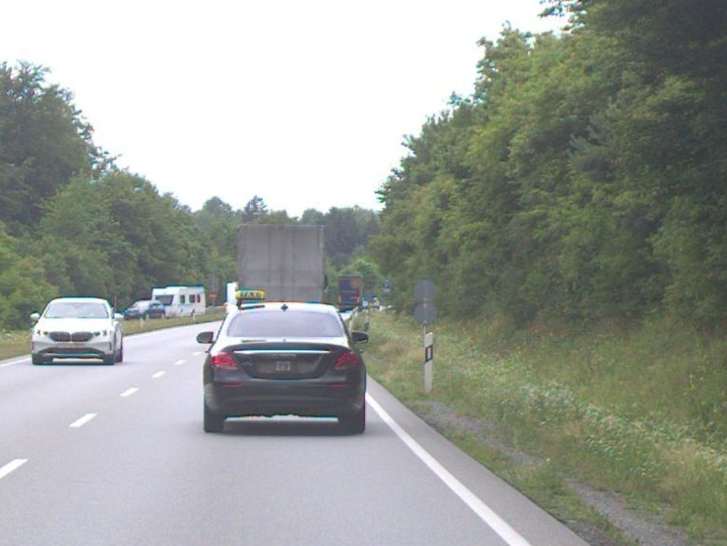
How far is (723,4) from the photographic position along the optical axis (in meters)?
37.1

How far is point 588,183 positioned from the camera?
72536 mm

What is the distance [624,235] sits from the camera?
2570 inches

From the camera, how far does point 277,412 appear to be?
34648 millimetres

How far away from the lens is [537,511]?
75.3 ft

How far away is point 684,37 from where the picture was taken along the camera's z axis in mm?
37554

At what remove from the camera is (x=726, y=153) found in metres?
38.5
